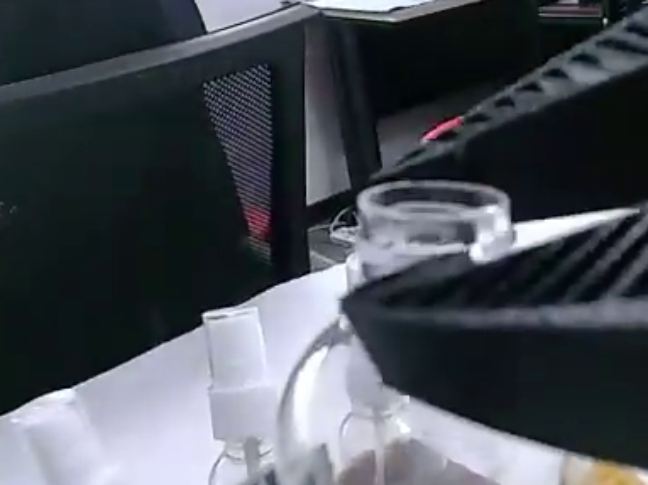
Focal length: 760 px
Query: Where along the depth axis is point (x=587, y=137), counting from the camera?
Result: Around 0.111 m
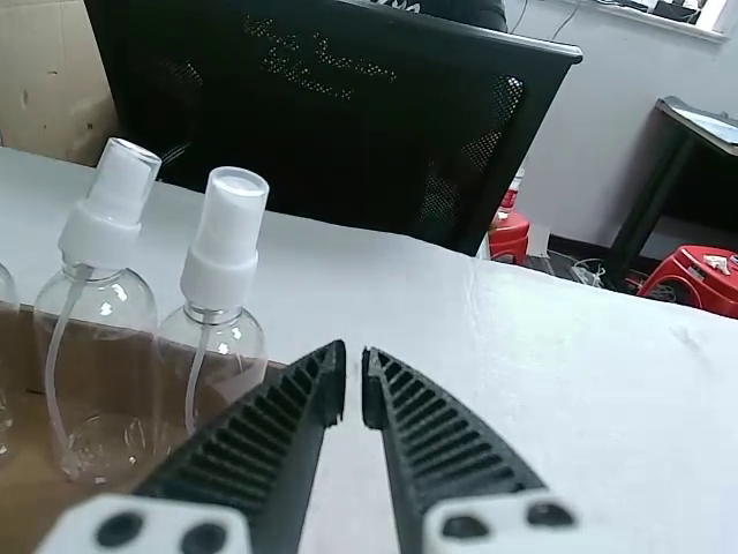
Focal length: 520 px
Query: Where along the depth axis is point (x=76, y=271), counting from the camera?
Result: Around 0.195 m
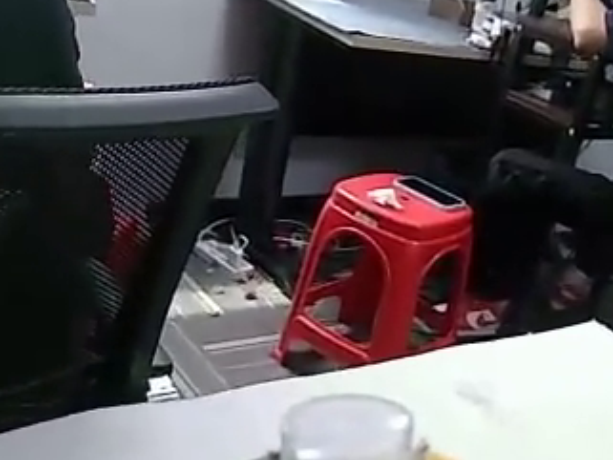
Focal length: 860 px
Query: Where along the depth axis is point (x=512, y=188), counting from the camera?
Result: Around 1.941 m
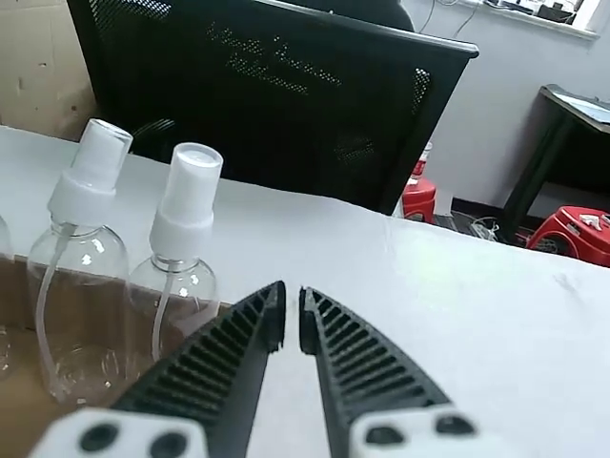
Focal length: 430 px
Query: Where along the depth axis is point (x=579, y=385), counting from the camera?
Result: Around 0.339 m
